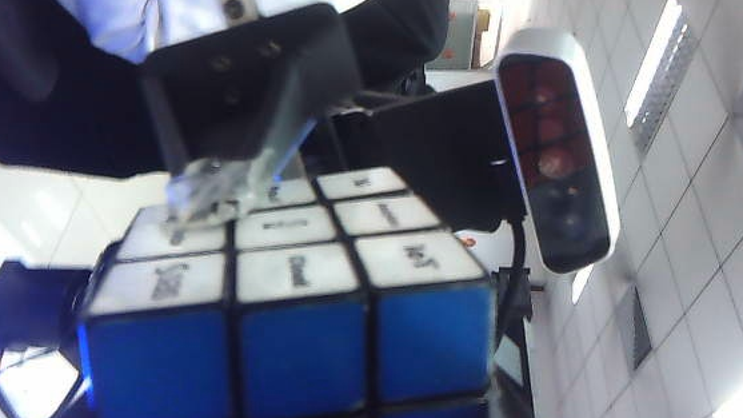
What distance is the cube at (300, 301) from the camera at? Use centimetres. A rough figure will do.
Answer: about 8 cm
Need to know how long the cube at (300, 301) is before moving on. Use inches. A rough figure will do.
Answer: about 1 in
